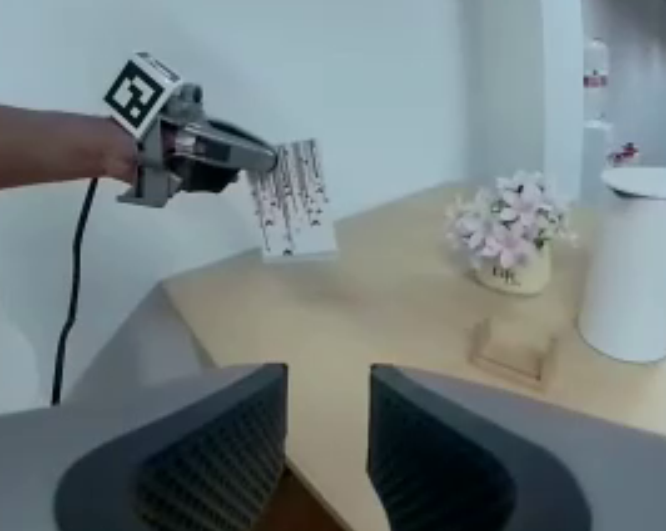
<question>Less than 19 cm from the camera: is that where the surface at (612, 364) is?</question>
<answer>no</answer>
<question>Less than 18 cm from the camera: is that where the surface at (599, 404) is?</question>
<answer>no</answer>
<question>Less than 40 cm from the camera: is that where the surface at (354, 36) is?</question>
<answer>no</answer>
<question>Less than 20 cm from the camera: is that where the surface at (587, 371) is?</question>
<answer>no</answer>
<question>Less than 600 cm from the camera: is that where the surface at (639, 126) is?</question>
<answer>yes</answer>
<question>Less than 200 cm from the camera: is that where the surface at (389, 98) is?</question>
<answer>yes</answer>
